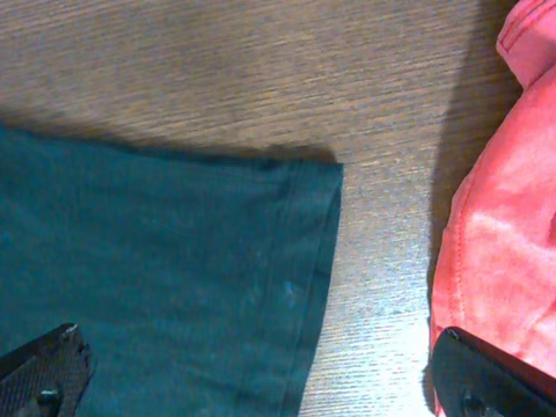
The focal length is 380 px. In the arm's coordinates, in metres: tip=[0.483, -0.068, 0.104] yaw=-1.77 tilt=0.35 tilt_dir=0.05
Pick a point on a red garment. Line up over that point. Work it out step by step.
Red garment: pixel (534, 284)
Going straight down, the gripper lands at: (278, 253)
Gap right in the image ≈ 0.118 m
Gap up in the image ≈ -0.006 m
Image right, in the arm's axes = (cos(yaw), sin(yaw)) = (cos(-1.77), sin(-1.77)) = (-0.198, -0.980)
Image up, in the arm's axes = (-sin(yaw), cos(yaw)) = (0.980, -0.198)
Move = gap right · image right + gap up · image up = 0.118 · (-0.198, -0.980) + (-0.006) · (0.980, -0.198) = (-0.029, -0.114) m
New position = tip + move = (0.483, -0.068) + (-0.029, -0.114) = (0.454, -0.182) m
Length of the move = √((-0.029)² + (-0.114)²) = 0.118 m
Lined up before moving (within 0.02 m)? 0.118 ≥ 0.02, so no
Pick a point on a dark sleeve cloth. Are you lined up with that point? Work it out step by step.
Dark sleeve cloth: pixel (161, 247)
Going straight down, the gripper lands at: (278, 253)
Gap right in the image ≈ -0.066 m
Gap up in the image ≈ 0.002 m
Image right, in the arm's axes = (cos(yaw), sin(yaw)) = (cos(-1.77), sin(-1.77)) = (-0.198, -0.980)
Image up, in the arm's axes = (-sin(yaw), cos(yaw)) = (0.980, -0.198)
Move = gap right · image right + gap up · image up = -0.066 · (-0.198, -0.980) + 0.002 · (0.980, -0.198) = (0.015, 0.064) m
New position = tip + move = (0.483, -0.068) + (0.015, 0.064) = (0.498, -0.004) m
Length of the move = √(0.015² + 0.064²) = 0.066 m
Lined up (within 0.02 m)? 0.066 ≥ 0.02, so no
